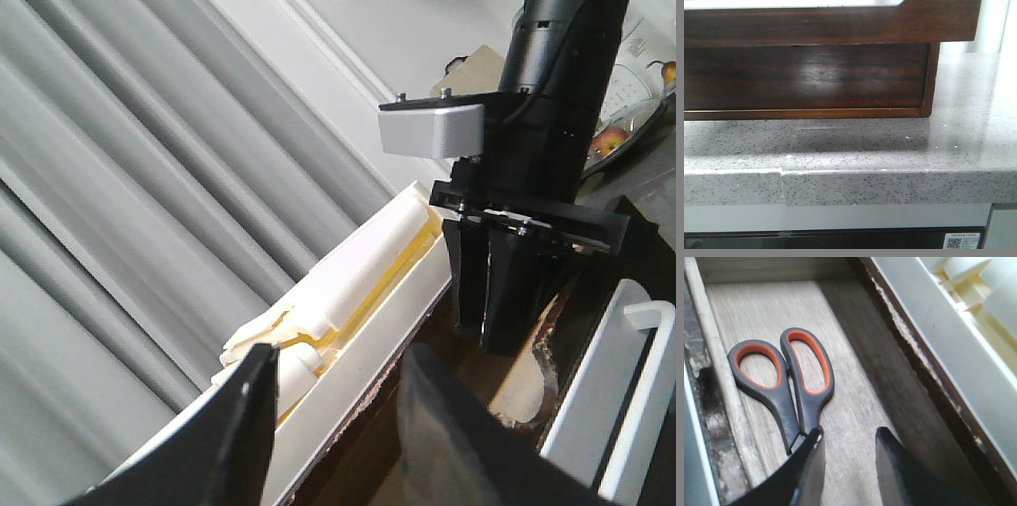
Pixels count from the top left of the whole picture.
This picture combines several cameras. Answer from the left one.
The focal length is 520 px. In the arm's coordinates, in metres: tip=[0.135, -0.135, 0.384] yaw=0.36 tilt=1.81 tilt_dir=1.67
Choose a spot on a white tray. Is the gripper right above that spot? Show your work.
White tray: at (346, 312)
Spot straight below the gripper: (398, 443)
Offset right in the picture ≈ -0.007 m
Offset up in the picture ≈ 0.236 m
Picture right, in the arm's axes = (cos(yaw), sin(yaw)) = (cos(0.36), sin(0.36)) = (0.936, 0.352)
Picture up, in the arm's axes = (-sin(yaw), cos(yaw)) = (-0.352, 0.936)
Move = offset right × picture right + offset up × picture up = -0.007 × (0.936, 0.352) + 0.236 × (-0.352, 0.936) = (-0.090, 0.218) m
Goal = tip + move = (0.135, -0.135) + (-0.090, 0.218) = (0.045, 0.083) m
Length of the move = √((-0.090)² + 0.218²) = 0.236 m
Lined up (within 0.02 m)? 0.236 ≥ 0.02, so no
